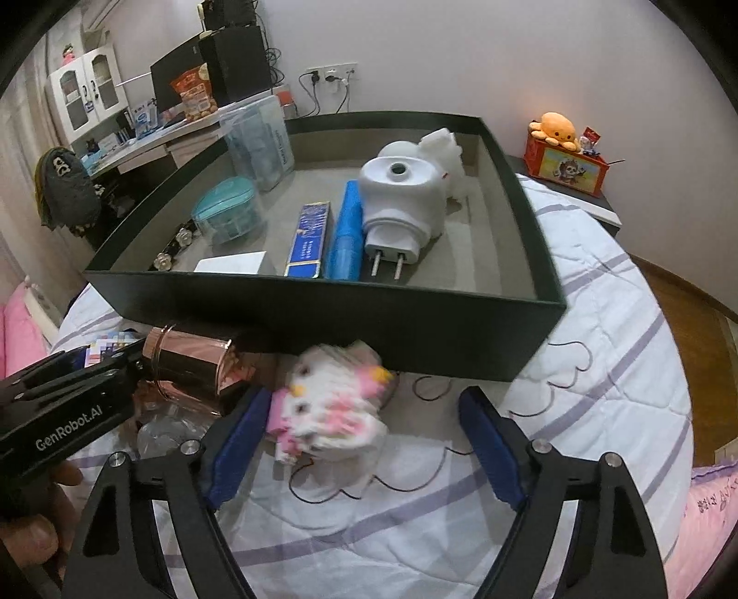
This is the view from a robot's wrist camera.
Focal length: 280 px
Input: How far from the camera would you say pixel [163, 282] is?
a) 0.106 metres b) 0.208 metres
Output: a
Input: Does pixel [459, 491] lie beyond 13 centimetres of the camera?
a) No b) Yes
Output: a
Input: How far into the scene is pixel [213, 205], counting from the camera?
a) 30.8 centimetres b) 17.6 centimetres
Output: b
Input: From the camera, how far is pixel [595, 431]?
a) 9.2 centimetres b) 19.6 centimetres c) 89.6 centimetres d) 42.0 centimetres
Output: a
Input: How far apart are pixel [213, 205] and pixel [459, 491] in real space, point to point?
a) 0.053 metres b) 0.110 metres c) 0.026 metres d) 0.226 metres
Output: d
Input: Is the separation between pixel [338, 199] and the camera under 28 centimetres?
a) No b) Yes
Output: b
